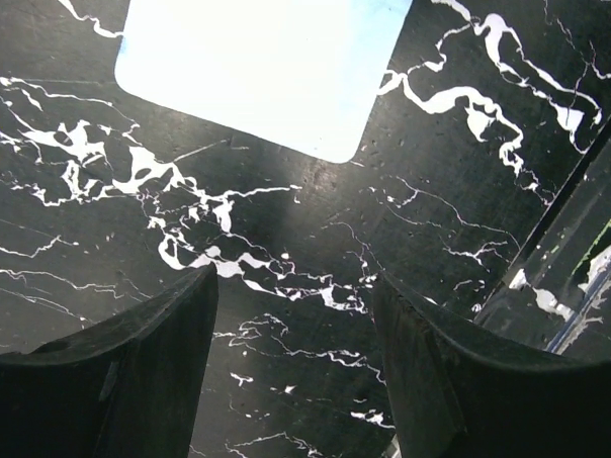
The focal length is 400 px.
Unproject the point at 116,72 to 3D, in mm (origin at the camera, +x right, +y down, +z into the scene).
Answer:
(-96, -80, 198)

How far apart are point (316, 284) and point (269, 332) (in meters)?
0.04

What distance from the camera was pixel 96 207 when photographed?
216mm

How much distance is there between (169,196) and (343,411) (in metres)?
0.20

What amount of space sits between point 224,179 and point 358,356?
0.15 metres

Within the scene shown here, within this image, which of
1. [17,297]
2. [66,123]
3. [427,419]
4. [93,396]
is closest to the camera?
[93,396]

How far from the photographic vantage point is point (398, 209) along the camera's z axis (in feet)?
0.81

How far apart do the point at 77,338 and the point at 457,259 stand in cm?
23.8

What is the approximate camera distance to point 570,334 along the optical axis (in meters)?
0.30

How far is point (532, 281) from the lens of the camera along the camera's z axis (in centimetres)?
28.6

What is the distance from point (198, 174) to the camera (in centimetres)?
22.0

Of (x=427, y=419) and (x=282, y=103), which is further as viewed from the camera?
(x=282, y=103)

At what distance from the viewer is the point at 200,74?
205 millimetres

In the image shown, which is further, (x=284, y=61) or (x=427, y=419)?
(x=284, y=61)

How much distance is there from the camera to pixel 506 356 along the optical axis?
0.07 metres

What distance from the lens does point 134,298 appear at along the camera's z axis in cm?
23.5

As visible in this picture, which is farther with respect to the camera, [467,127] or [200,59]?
[467,127]

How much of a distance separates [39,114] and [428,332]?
0.21 meters

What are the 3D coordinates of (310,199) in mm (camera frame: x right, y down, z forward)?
(3, -17, 236)

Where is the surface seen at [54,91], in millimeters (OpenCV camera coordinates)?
(-128, -70, 196)

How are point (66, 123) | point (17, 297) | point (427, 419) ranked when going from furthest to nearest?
point (17, 297) > point (66, 123) > point (427, 419)

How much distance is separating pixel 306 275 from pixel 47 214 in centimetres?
15.2

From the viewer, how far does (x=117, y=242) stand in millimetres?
224
